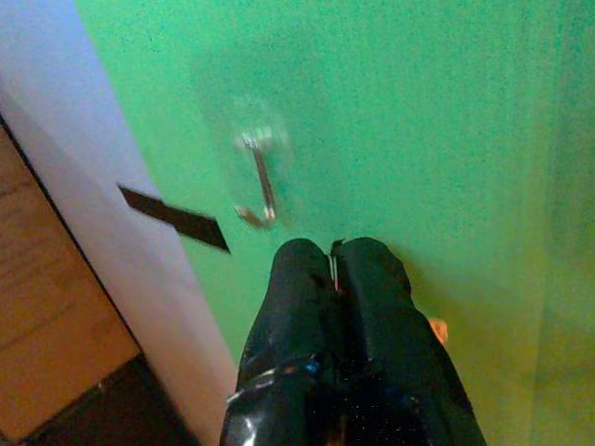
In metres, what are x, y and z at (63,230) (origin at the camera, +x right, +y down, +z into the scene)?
(-0.285, 0.009, 0.482)

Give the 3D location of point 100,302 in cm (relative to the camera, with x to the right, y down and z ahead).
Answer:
(-26.1, 10.5, 52.6)

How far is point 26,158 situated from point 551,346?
52.3 cm

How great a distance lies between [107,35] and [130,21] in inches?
1.01

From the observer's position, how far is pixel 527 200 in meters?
0.074

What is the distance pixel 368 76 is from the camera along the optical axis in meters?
0.082

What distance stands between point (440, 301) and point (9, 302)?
0.520m

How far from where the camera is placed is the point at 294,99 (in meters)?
0.099

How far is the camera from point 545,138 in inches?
2.63

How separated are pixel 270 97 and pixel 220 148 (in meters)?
0.037

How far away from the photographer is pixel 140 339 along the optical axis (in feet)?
1.805

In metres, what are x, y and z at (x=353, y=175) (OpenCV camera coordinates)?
(0.014, -0.012, 0.099)

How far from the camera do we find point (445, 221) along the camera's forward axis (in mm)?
88

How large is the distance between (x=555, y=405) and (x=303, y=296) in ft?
0.242

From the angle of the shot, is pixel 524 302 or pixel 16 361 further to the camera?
pixel 16 361

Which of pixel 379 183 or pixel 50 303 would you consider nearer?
pixel 379 183

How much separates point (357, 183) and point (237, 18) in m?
0.051

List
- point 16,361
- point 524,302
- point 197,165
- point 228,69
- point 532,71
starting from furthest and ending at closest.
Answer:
point 16,361, point 197,165, point 228,69, point 524,302, point 532,71

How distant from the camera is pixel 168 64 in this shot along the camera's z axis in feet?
0.437

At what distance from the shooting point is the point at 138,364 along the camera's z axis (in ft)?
1.979

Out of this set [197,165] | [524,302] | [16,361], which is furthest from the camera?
[16,361]

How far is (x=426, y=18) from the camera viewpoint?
0.069 metres

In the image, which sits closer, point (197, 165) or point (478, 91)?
point (478, 91)
